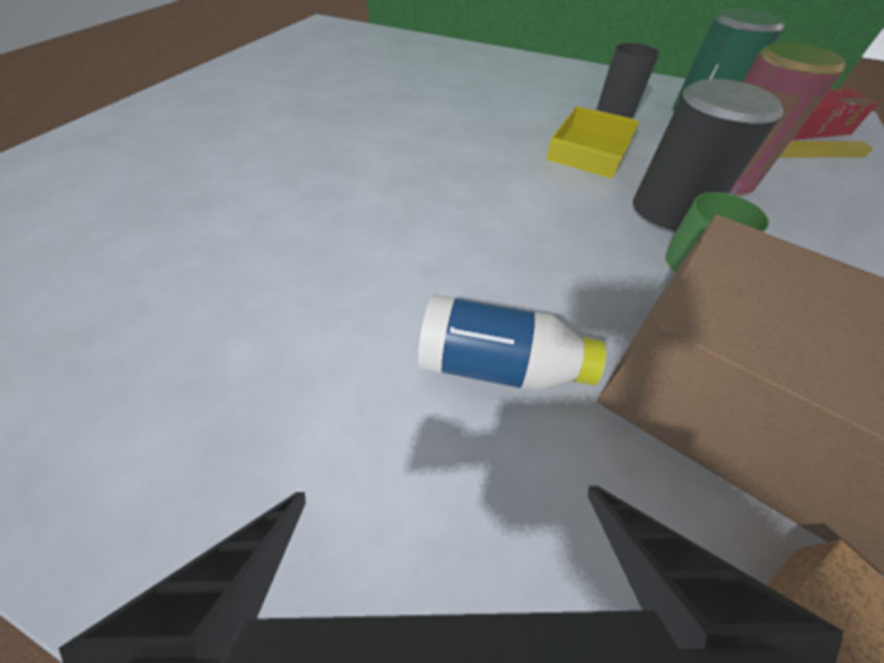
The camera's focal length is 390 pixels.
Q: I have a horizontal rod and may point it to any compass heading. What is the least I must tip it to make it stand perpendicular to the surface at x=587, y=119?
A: roughly 0°
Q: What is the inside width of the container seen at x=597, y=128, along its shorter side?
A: roughly 3 inches
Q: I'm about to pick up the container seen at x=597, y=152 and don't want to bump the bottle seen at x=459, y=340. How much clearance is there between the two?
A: roughly 10 inches
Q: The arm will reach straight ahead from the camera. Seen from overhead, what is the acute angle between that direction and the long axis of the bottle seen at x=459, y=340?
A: roughly 80°
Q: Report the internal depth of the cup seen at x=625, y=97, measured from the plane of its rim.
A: roughly 3 inches
